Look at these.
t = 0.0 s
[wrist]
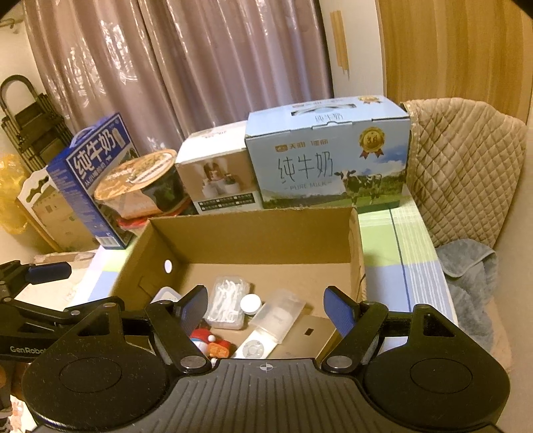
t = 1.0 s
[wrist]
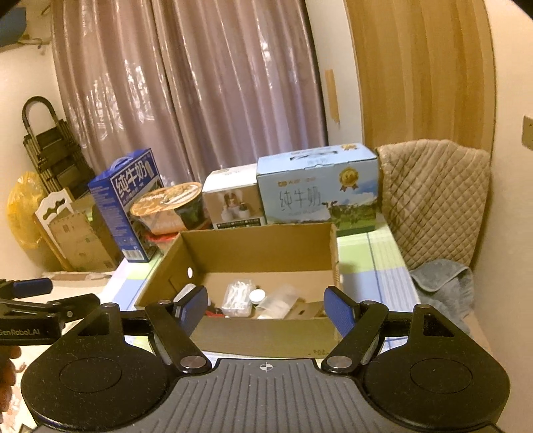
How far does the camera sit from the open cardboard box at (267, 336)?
About 13.4 in
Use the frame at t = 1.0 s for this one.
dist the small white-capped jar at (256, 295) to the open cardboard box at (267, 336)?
About 5.4 in
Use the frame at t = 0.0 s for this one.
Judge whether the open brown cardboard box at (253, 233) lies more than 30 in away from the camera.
No
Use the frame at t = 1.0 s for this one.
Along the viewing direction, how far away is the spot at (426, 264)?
About 27.4 in
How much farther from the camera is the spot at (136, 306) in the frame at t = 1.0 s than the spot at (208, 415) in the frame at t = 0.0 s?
13.0 in
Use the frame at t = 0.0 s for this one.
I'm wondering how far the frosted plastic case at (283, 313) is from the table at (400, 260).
About 8.6 in
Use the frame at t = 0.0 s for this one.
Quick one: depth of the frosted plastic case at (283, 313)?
About 13.7 in
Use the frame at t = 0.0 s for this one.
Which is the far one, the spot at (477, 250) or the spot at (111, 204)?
The spot at (477, 250)
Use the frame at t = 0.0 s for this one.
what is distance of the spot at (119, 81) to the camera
About 43.5 in
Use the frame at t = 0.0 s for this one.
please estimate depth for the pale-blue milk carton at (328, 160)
About 15.1 in
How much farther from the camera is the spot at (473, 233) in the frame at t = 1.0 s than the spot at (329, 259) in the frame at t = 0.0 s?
8.8 in
